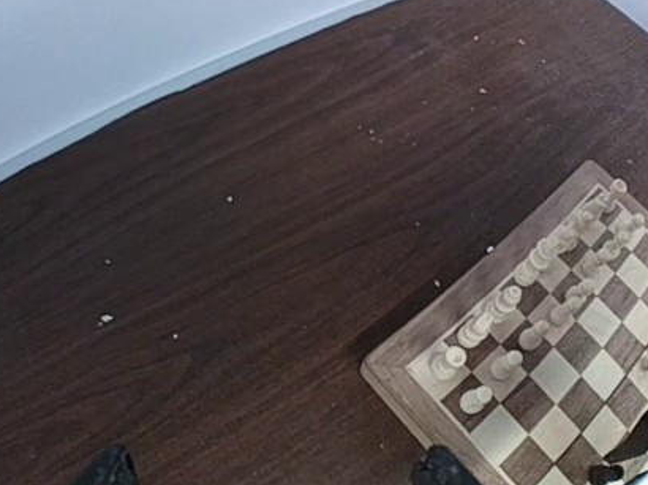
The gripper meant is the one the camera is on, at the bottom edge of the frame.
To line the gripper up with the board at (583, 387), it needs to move twenty-two centimetres to the right.
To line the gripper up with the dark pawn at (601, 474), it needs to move twenty-two centimetres to the right.
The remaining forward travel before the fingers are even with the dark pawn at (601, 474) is eleven centimetres.
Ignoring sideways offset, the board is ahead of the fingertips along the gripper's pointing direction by seventeen centimetres.
